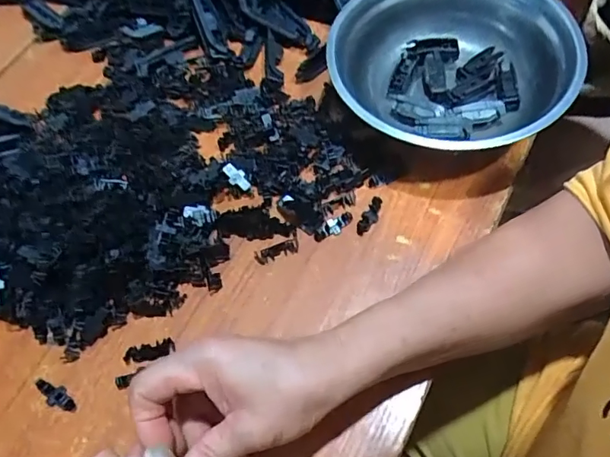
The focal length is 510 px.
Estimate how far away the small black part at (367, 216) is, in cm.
40.8
